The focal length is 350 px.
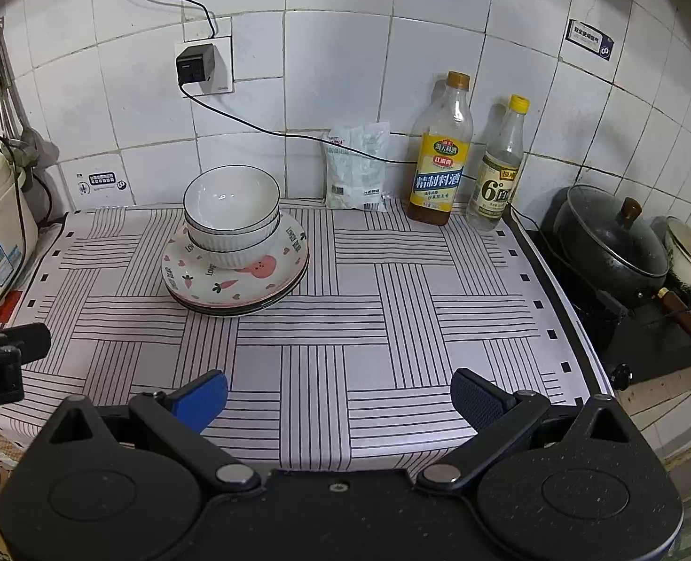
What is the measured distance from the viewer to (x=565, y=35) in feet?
1.314

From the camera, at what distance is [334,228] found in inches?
22.13

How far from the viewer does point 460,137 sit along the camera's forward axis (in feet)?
1.580

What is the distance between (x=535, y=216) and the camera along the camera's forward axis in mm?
689

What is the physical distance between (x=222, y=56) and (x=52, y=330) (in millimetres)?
472

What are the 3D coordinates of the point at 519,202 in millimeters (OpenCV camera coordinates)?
(364, -165, 661)

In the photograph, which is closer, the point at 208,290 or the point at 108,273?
the point at 208,290

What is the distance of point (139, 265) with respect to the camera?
1.563ft

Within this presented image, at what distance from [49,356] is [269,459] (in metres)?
0.346

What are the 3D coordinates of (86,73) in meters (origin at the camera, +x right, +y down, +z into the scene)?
(-0.412, -0.342, 0.376)

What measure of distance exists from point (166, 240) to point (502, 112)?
0.609m

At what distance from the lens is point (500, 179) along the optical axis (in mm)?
521

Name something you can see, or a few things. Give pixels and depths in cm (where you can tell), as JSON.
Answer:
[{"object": "bowls", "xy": [232, 217], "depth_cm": 39.9}, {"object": "black pot", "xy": [611, 241]}, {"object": "white bag", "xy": [357, 168], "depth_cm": 53.4}, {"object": "cable", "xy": [293, 135]}]

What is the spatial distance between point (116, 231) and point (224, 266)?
0.294 metres

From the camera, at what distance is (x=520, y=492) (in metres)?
0.047

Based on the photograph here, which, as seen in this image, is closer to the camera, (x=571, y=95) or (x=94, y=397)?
(x=94, y=397)

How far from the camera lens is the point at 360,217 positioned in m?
0.585

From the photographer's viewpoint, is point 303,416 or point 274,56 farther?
point 274,56
